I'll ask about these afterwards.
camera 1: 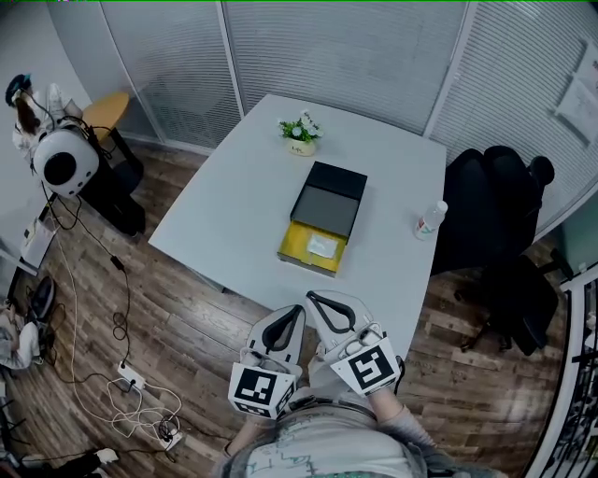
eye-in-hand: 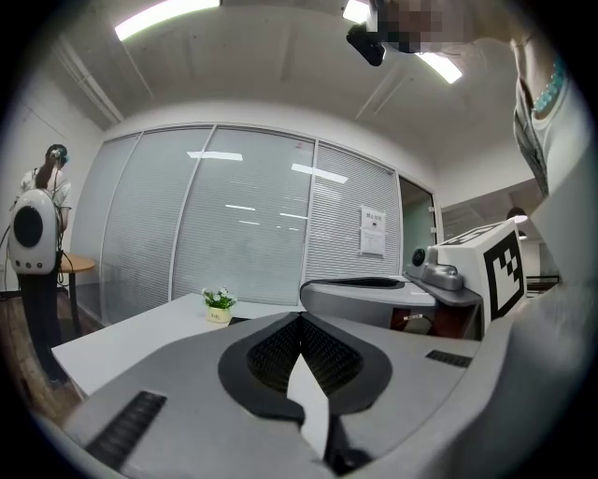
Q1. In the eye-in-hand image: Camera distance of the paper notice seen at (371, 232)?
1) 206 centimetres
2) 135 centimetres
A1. 2

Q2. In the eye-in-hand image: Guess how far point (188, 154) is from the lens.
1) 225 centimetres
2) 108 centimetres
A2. 2

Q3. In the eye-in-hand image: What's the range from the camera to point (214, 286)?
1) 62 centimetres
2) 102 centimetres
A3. 2

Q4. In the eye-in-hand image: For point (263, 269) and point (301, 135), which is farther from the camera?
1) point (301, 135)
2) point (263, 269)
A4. 1

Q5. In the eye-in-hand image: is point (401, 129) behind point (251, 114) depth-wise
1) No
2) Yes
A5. 2

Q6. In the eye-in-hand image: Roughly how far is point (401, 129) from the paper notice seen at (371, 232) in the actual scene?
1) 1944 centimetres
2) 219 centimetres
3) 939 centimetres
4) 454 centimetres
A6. 2

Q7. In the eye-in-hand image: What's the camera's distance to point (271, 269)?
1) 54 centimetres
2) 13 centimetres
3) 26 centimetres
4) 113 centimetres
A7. 4

